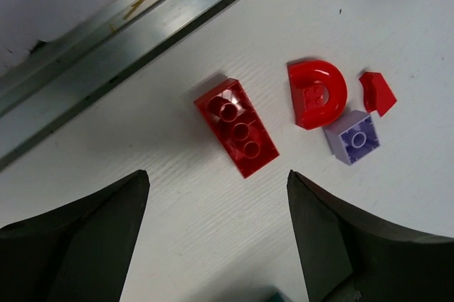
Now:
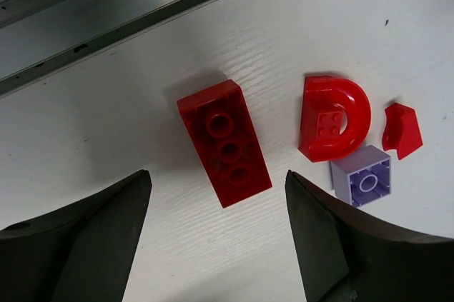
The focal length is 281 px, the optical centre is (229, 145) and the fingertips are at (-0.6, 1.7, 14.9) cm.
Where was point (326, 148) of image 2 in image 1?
[316, 116]
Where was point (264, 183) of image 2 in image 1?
[273, 153]
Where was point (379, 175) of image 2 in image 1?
[366, 132]
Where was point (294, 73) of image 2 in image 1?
[277, 64]
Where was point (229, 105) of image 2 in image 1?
[233, 95]
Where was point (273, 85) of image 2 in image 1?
[263, 76]
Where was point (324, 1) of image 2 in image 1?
[287, 5]
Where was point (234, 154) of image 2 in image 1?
[244, 133]
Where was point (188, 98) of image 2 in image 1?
[201, 98]
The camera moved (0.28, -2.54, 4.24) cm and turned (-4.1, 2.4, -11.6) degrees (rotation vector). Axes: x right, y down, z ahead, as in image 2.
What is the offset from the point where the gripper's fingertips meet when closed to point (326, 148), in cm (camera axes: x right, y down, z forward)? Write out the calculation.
In image 1: (316, 116)
Lens distortion: small
Without the rotation = (316, 116) rotated by (4.1, -2.4, 11.6) degrees = (310, 113)
Parallax in y = 113 - 148 = -35 px
Pixels from centre = 113 - 145 = -32 px
Depth = (focal length * move down - pixels from centre * move ahead) / parallax = (281 * (-2.54) - (-32) * 4.24) / (-35) = (-713.74 - (-135.68)) / (-35) = -578.06 / (-35) = 16.5 cm
Right of the camera = (x - centre x) * depth / focal length = (326 - 229) * 16.5 / 281 = 5.7 cm
Down from the camera = (y - centre y) * depth / focal length = (148 - 145) * 16.5 / 281 = 0.2 cm
From the fingertips = (right, down, depth) - fingertips = (5.7, 0.2, 16.5) - (-0.6, 1.7, 14.9) = (6.3, -1.5, 1.6) cm
Between the fingers? no
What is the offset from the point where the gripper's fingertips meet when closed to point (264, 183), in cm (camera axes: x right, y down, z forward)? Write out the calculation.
In image 1: (273, 153)
Lens distortion: small
Without the rotation = (273, 153) rotated by (4.1, -2.4, 11.6) degrees = (261, 140)
Parallax in y = 140 - 183 = -43 px
Pixels from centre = 140 - 145 = -5 px
Depth = (focal length * move down - pixels from centre * move ahead) / parallax = (281 * (-2.54) - (-5) * 4.24) / (-43) = (-713.74 - (-21.2)) / (-43) = -692.54 / (-43) = 16.1 cm
Right of the camera = (x - centre x) * depth / focal length = (264 - 229) * 16.1 / 281 = 2.0 cm
Down from the camera = (y - centre y) * depth / focal length = (183 - 145) * 16.1 / 281 = 2.2 cm
From the fingertips = (right, down, depth) - fingertips = (2.0, 2.2, 16.1) - (-0.6, 1.7, 14.9) = (2.6, 0.5, 1.2) cm
Between the fingers? maybe
